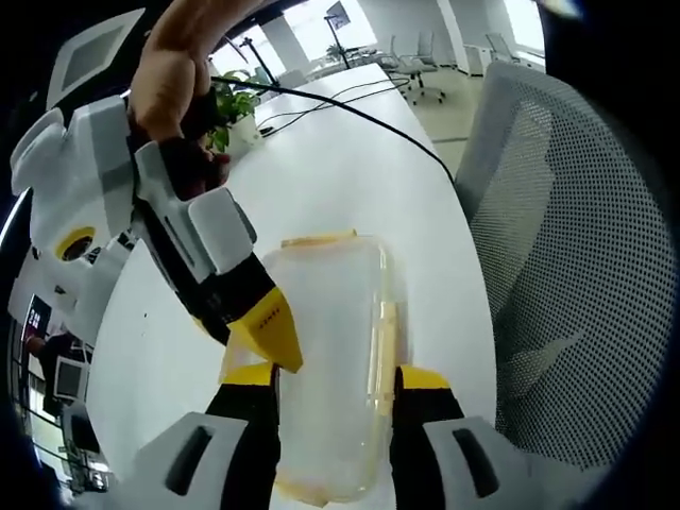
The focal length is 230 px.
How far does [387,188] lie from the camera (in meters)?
0.29

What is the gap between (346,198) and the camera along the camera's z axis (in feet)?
1.00

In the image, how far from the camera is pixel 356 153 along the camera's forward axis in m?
0.37

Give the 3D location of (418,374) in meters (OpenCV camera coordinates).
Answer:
(0.038, 0.051, 0.090)

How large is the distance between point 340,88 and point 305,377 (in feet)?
3.55

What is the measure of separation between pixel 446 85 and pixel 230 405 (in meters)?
3.93

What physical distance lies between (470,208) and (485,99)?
0.472ft

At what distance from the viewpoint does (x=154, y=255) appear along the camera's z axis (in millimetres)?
117

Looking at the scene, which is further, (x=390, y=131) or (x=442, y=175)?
(x=390, y=131)

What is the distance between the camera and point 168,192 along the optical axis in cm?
6.6

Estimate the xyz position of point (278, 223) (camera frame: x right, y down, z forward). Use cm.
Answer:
(-8.7, -5.9, 32.9)

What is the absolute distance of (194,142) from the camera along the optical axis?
2.94 inches

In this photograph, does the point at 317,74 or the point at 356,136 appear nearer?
the point at 356,136

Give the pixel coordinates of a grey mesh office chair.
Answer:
(574, 244)

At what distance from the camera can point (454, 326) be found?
165mm

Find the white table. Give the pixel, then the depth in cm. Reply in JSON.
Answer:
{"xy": [351, 159], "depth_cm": 36.4}

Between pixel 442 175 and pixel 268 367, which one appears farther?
pixel 442 175

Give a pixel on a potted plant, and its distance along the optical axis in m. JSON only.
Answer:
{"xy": [236, 112], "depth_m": 0.546}

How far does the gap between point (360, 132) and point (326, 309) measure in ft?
1.28

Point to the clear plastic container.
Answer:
(329, 340)

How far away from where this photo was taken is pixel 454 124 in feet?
5.33
